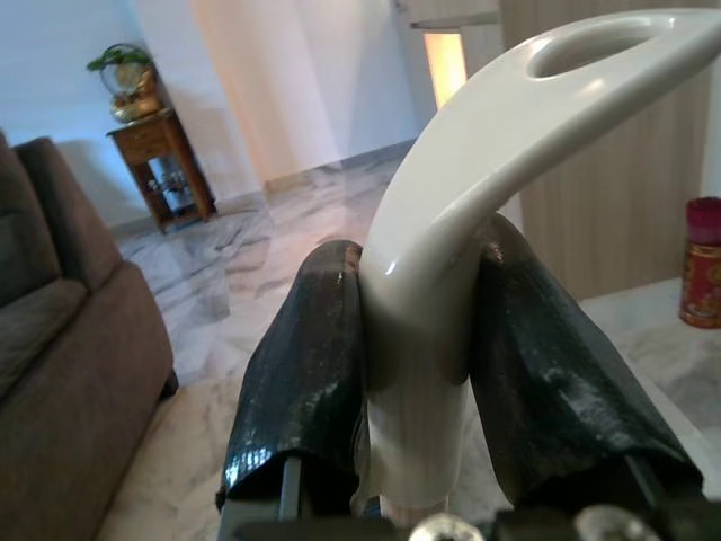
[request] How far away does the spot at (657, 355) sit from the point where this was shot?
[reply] Along the camera's viewing axis, the spot at (657, 355) is 1.076 m out.
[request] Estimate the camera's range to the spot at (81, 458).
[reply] In camera coordinates, the spot at (81, 458) has a depth of 0.946 m.
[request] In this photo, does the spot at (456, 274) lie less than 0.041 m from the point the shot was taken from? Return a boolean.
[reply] false
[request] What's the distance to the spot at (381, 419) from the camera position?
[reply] Relative to the camera, the spot at (381, 419) sits at a depth of 0.090 m.
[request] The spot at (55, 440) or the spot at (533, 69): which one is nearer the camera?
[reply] From the camera's viewpoint, the closer of the spot at (55, 440) and the spot at (533, 69) is the spot at (533, 69).
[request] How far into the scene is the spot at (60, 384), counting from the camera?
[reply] The spot at (60, 384) has a depth from the camera of 0.930 m.
